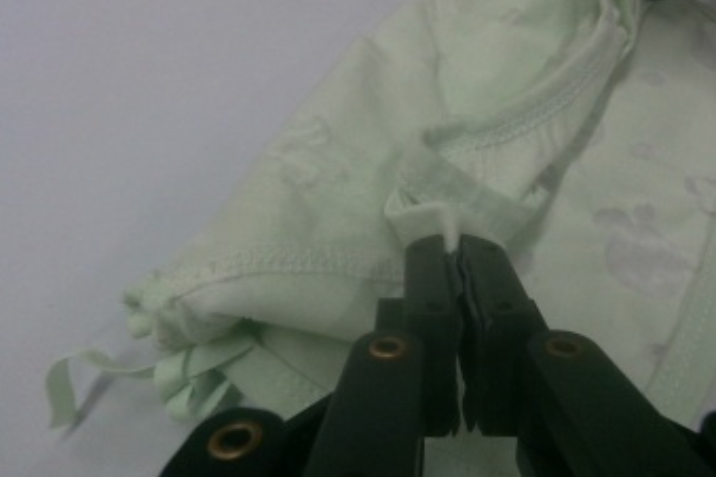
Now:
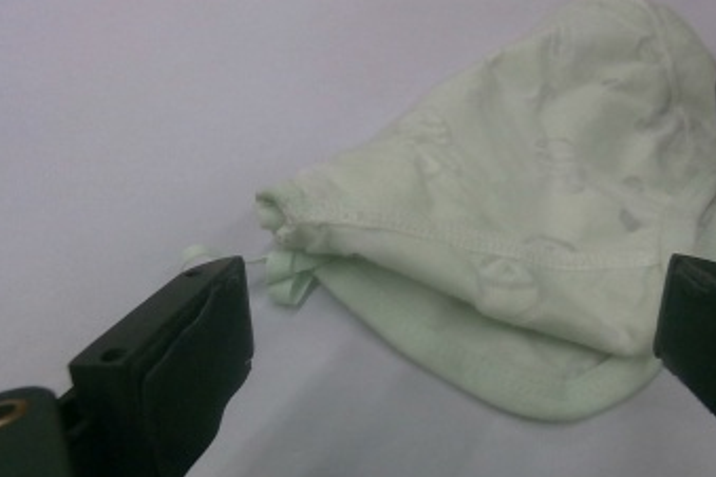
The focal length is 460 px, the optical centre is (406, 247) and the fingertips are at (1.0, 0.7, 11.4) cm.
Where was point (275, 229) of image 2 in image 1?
[150, 333]
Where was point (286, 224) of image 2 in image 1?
[152, 322]
